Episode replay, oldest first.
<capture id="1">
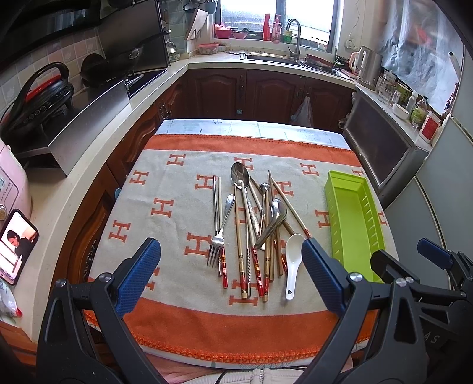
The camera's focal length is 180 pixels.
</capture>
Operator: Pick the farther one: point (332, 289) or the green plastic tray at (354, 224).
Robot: The green plastic tray at (354, 224)
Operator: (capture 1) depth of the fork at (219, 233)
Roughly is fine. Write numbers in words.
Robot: Thirty-three centimetres
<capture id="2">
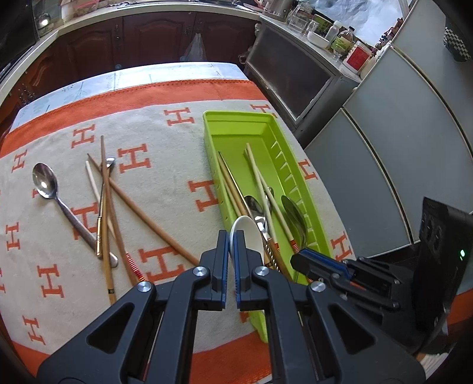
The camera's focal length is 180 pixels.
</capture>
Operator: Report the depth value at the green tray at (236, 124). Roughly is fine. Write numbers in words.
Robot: Twenty-eight centimetres
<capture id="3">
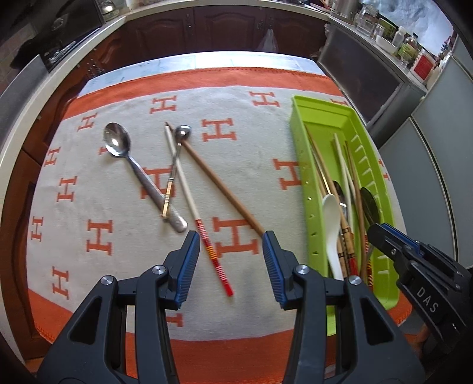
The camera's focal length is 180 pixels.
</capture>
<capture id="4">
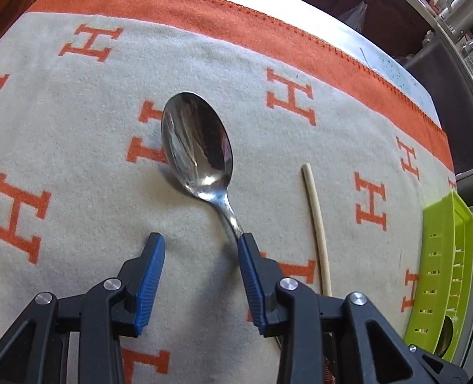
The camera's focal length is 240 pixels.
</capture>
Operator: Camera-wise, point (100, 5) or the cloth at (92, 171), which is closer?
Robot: The cloth at (92, 171)
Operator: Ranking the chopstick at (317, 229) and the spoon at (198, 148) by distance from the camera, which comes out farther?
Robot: The chopstick
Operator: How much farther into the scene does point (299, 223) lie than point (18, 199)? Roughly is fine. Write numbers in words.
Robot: Six centimetres
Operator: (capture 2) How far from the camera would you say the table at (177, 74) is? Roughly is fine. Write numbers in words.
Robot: Thirty-five centimetres
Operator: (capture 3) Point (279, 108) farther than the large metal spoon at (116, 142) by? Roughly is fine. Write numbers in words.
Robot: Six centimetres
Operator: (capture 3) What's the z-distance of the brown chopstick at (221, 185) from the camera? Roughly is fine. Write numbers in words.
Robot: Twenty-one centimetres
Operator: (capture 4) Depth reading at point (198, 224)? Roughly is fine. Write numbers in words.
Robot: Fourteen centimetres
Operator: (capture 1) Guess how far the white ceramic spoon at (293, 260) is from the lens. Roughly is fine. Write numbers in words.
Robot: Twenty-nine centimetres
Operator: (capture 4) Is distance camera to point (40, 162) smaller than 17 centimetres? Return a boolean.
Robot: True
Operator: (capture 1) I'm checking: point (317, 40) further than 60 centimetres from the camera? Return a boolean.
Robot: True
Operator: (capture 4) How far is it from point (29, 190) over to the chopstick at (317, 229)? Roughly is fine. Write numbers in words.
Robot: Nineteen centimetres
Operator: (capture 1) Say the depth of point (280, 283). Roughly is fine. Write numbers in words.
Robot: Twenty-seven centimetres
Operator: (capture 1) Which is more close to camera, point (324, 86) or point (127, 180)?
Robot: Point (127, 180)
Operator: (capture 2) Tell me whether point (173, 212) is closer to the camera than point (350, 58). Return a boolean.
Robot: True
